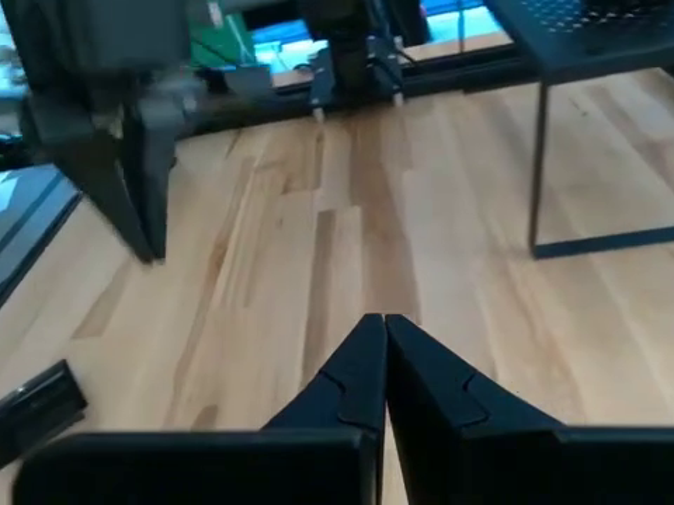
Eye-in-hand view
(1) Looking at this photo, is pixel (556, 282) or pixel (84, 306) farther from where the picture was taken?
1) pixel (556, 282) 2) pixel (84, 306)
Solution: 2)
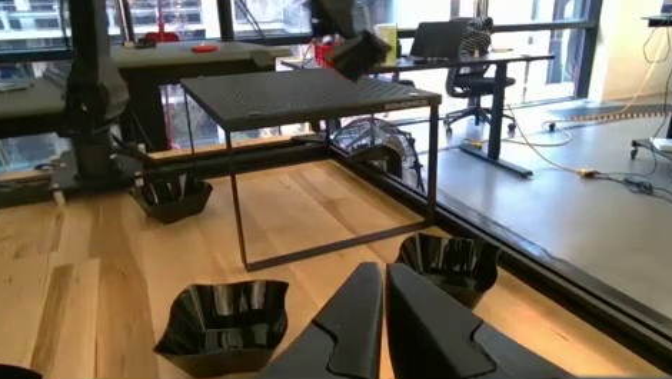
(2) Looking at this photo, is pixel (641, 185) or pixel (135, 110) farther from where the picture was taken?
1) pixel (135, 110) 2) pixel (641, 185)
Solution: 2)
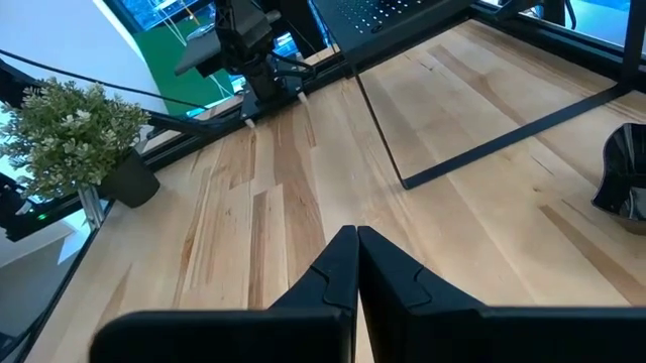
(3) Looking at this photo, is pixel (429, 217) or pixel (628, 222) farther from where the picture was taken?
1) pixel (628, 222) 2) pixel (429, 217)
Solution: 2)
